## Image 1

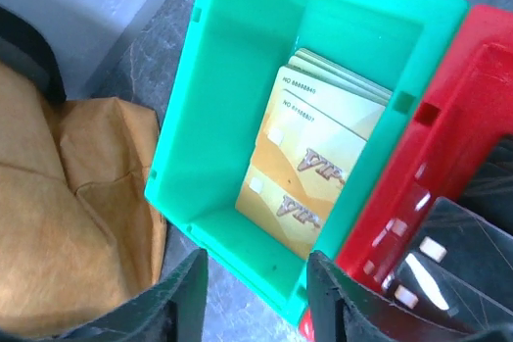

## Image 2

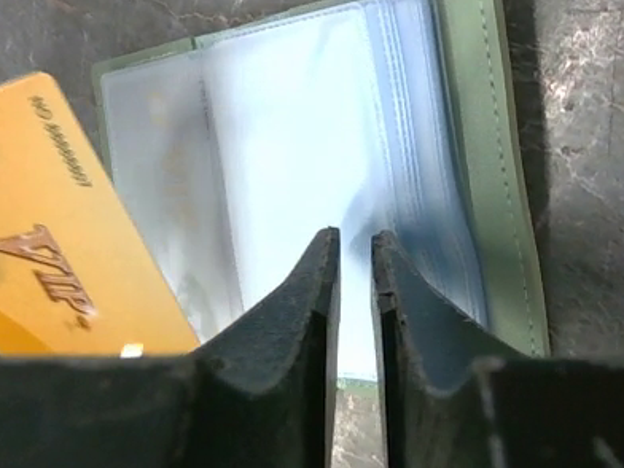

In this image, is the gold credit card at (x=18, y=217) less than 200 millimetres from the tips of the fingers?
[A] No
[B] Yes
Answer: B
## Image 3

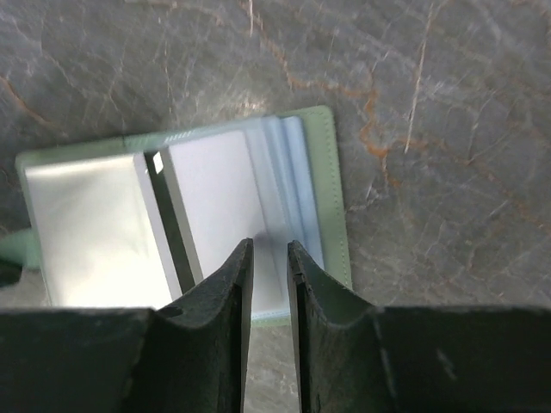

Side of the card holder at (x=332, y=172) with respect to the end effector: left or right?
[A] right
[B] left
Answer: A
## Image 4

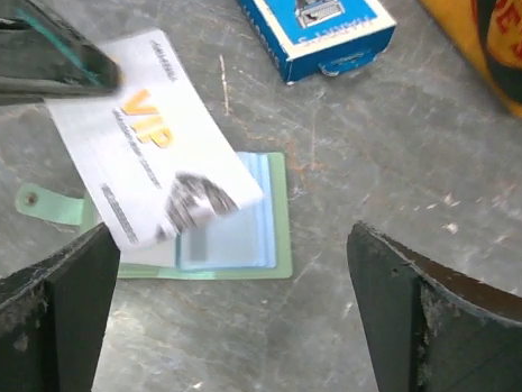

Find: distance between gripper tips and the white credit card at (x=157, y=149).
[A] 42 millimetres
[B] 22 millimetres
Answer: A
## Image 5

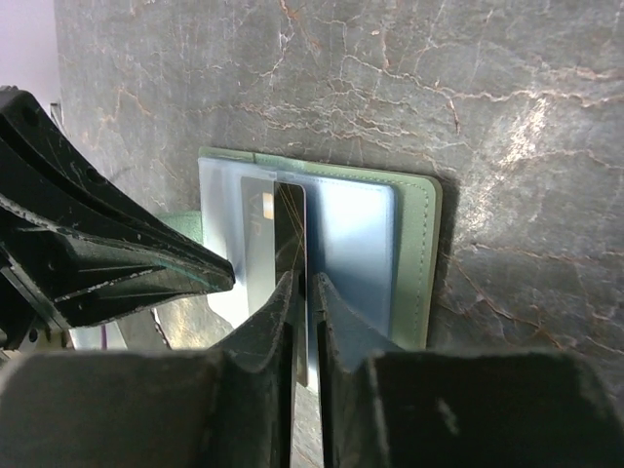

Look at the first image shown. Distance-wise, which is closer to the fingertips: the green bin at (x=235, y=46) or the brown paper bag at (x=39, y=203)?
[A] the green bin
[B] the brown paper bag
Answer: A
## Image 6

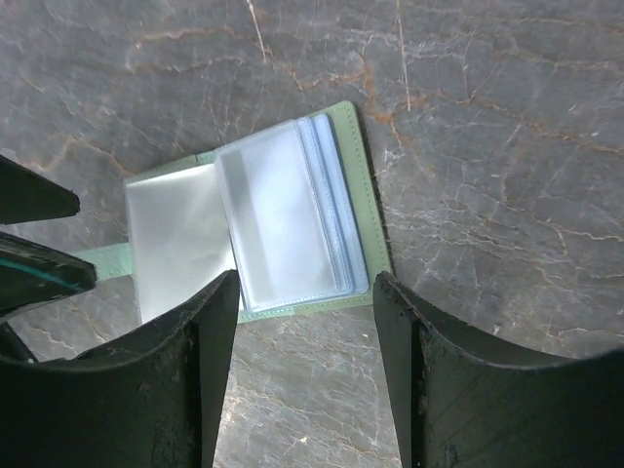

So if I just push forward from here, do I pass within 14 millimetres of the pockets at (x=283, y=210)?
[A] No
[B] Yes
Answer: A
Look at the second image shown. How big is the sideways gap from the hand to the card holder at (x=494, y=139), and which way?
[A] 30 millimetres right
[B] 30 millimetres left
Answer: A
